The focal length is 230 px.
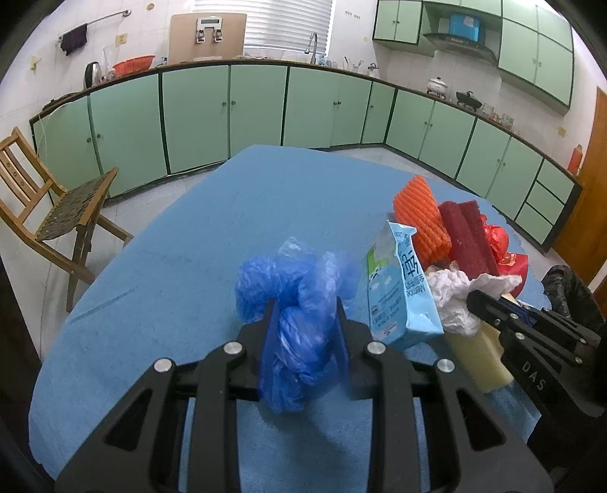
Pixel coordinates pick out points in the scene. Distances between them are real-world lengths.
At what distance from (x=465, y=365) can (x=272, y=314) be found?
167 millimetres

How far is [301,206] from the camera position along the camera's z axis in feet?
0.986

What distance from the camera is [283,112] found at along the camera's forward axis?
152.7 centimetres

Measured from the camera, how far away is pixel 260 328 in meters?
0.085

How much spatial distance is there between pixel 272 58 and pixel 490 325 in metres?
1.839

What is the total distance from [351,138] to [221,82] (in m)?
1.380

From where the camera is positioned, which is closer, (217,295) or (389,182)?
(217,295)

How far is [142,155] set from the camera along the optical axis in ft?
3.622

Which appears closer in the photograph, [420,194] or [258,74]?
[420,194]

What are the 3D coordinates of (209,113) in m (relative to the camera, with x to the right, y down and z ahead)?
(-0.615, -0.865, 1.227)

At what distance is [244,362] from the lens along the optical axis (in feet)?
0.227

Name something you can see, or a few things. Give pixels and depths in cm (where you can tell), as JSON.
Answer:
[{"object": "crumpled blue plastic bag", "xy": [292, 334], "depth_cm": 9.6}, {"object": "blue tablecloth", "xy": [171, 265], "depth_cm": 20.2}, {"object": "wooden chair", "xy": [57, 212]}]

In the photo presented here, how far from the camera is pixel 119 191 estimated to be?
1121mm

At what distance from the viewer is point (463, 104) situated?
1647mm

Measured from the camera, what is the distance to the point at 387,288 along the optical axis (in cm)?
17.1

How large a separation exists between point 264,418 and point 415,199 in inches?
9.70

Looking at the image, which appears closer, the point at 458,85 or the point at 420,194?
the point at 420,194

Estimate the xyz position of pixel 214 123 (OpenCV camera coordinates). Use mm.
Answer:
(-598, -821, 1288)
